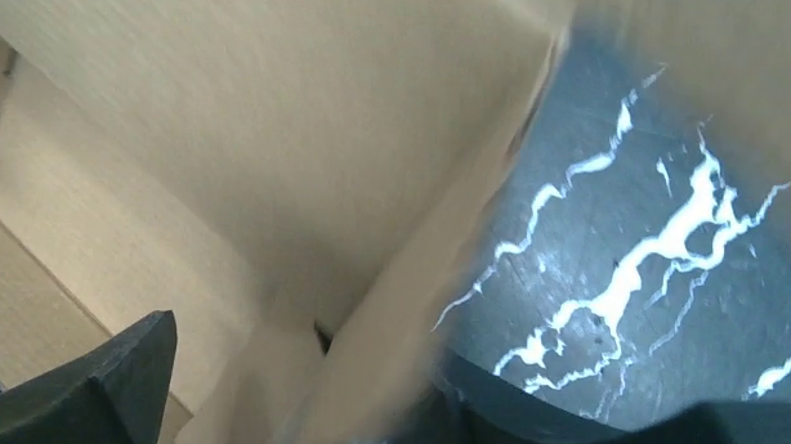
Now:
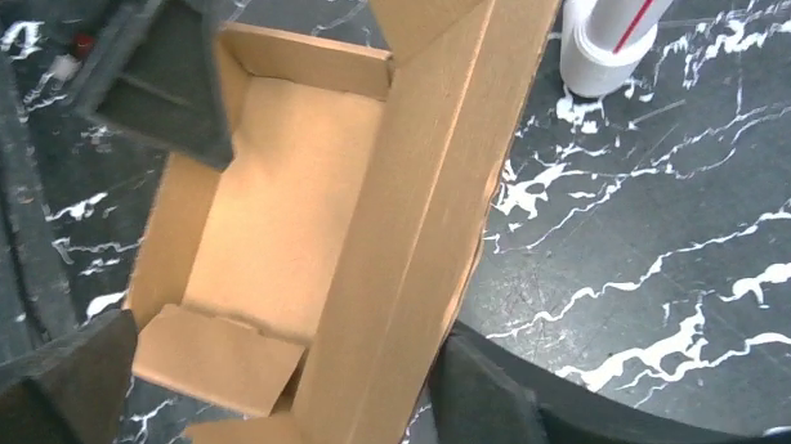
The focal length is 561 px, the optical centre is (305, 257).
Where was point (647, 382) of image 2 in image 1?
[681, 282]
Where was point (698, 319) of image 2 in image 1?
[711, 165]
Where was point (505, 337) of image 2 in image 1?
[468, 299]
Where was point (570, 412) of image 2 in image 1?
on the gripper
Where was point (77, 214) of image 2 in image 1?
out of view
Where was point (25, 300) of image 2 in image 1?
out of view
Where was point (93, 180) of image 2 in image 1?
out of view
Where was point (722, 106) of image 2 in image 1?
out of view
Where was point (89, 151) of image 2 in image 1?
out of view
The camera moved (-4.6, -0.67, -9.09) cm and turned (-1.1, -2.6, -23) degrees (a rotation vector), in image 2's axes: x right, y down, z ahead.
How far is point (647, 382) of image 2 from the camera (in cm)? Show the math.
In image 1: (681, 282)
Lens distortion: small
With the camera's turn undone = (681, 282) rotated by (1.1, 2.6, 23) degrees = (678, 426)
Disparity in y = 426 - 382 = 44 px
Pixels from centre = 426 - 257 = 169 px
Depth = (focal length · move down - pixels from centre · move ahead) / disparity = (561 · (-0.67) - 169 · (-9.09)) / 44 = (-375.87 - (-1536.21)) / 44 = 1160.34 / 44 = 26.4 cm
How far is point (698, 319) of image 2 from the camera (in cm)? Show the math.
In image 1: (711, 165)
Lens distortion: small
With the camera's turn undone = (711, 165) rotated by (1.1, 2.6, 23) degrees = (757, 328)
Disparity in x = 757 - 698 = 59 px
Pixels from centre = 757 - 305 = 452 px
Depth = (focal length · move right - pixels from centre · move ahead) / disparity = (561 · (-4.6) - 452 · (-9.09)) / 59 = (-2580.6 - (-4108.68)) / 59 = 1528.08 / 59 = 25.9 cm
